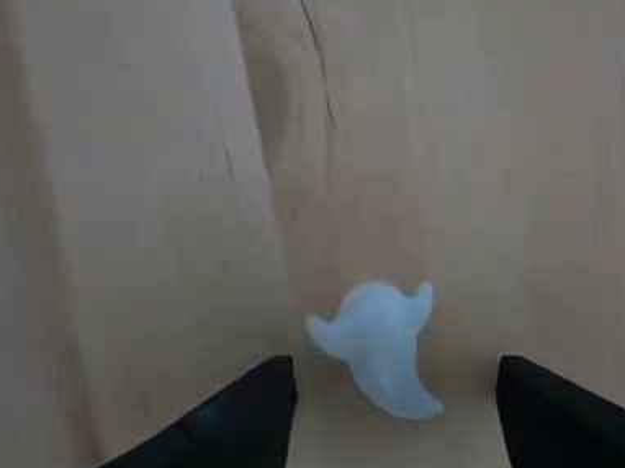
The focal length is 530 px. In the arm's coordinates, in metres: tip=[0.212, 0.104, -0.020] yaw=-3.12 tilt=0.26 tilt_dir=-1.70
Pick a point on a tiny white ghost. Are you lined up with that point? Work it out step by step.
Tiny white ghost: pixel (378, 346)
Spot straight below the gripper: (398, 370)
Gap right in the image: about -0.005 m
Gap up in the image: about 0.007 m
Image right, in the arm's axes = (cos(yaw), sin(yaw)) = (cos(-3.12), sin(-3.12)) = (-1.000, -0.022)
Image up, in the arm's axes = (-sin(yaw), cos(yaw)) = (0.022, -1.000)
Move = gap right * image right + gap up * image up = -0.005 * (-1.000, -0.022) + 0.007 * (0.022, -1.000) = (0.005, -0.007) m
New position = tip + move = (0.212, 0.104) + (0.005, -0.007) = (0.217, 0.097) m
Distance to move = sqrt(0.005^2 + (-0.007)^2) = 0.009 m
Lined up (within 0.02 m)? 0.009 < 0.02, so yes
